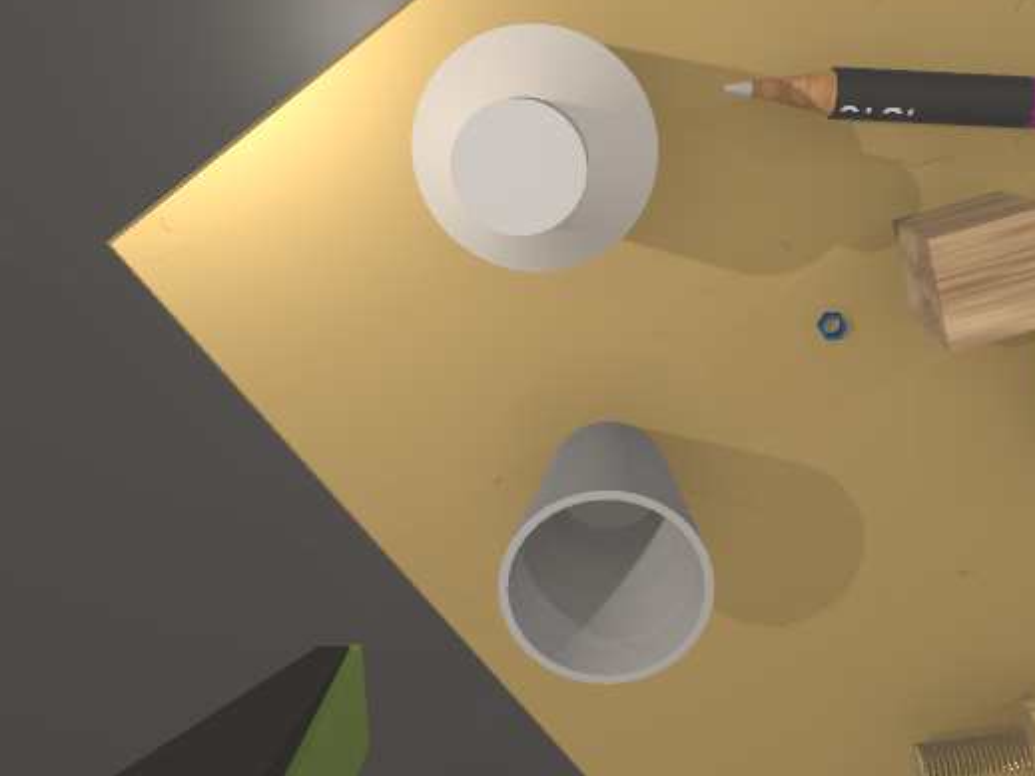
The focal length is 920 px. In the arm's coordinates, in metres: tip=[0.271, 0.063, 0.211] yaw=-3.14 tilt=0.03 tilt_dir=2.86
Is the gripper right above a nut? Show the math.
Nut: pixel (836, 334)
Going straight down, the gripper lands at: (652, 273)
Gap right in the picture ≈ 0.071 m
Gap up in the picture ≈ -0.024 m
Picture right, in the arm's axes = (cos(yaw), sin(yaw)) = (cos(-3.14), sin(-3.14)) = (-1.000, -0.002)
Picture up, in the arm's axes = (-sin(yaw), cos(yaw)) = (0.002, -1.000)
Move = gap right × picture right + gap up × picture up = 0.071 × (-1.000, -0.002) + (-0.024) × (0.002, -1.000) = (-0.071, 0.024) m
Goal = tip + move = (0.271, 0.063) + (-0.071, 0.024) = (0.200, 0.087) m
Distance to move = √((-0.071)² + 0.024²) = 0.075 m
Lined up (within 0.02 m)? 0.075 ≥ 0.02, so no
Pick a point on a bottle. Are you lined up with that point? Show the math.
Bottle: pixel (535, 148)
Going straight down, the gripper lands at: (652, 273)
Gap right in the picture ≈ -0.031 m
Gap up in the picture ≈ 0.058 m
Picture right, in the arm's axes = (cos(yaw), sin(yaw)) = (cos(-3.14), sin(-3.14)) = (-1.000, -0.002)
Picture up, in the arm's axes = (-sin(yaw), cos(yaw)) = (0.002, -1.000)
Move = gap right × picture right + gap up × picture up = -0.031 × (-1.000, -0.002) + 0.058 × (0.002, -1.000) = (0.031, -0.058) m
Goal = tip + move = (0.271, 0.063) + (0.031, -0.058) = (0.302, 0.005) m
Distance to move = √(0.031² + (-0.058)²) = 0.066 m
Lined up (within 0.02 m)? 0.066 ≥ 0.02, so no
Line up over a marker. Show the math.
Marker: pixel (962, 98)
Going straight down, the gripper lands at: (652, 273)
Gap right in the picture ≈ 0.106 m
Gap up in the picture ≈ 0.065 m
Picture right, in the arm's axes = (cos(yaw), sin(yaw)) = (cos(-3.14), sin(-3.14)) = (-1.000, -0.002)
Picture up, in the arm's axes = (-sin(yaw), cos(yaw)) = (0.002, -1.000)
Move = gap right × picture right + gap up × picture up = 0.106 × (-1.000, -0.002) + 0.065 × (0.002, -1.000) = (-0.106, -0.065) m
Goal = tip + move = (0.271, 0.063) + (-0.106, -0.065) = (0.165, -0.002) m
Distance to move = √((-0.106)² + (-0.065)²) = 0.124 m
Lined up to begin with (within 0.02 m)? 0.124 ≥ 0.02, so no
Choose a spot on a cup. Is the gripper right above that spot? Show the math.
Cup: pixel (607, 561)
Going straight down, the gripper lands at: (652, 273)
Gap right in the picture ≈ -0.017 m
Gap up in the picture ≈ -0.107 m
Picture right, in the arm's axes = (cos(yaw), sin(yaw)) = (cos(-3.14), sin(-3.14)) = (-1.000, -0.002)
Picture up, in the arm's axes = (-sin(yaw), cos(yaw)) = (0.002, -1.000)
Move = gap right × picture right + gap up × picture up = -0.017 × (-1.000, -0.002) + (-0.107) × (0.002, -1.000) = (0.017, 0.107) m
Goal = tip + move = (0.271, 0.063) + (0.017, 0.107) = (0.288, 0.170) m
Distance to move = √(0.017² + 0.107²) = 0.108 m
Lined up (within 0.02 m)? 0.108 ≥ 0.02, so no
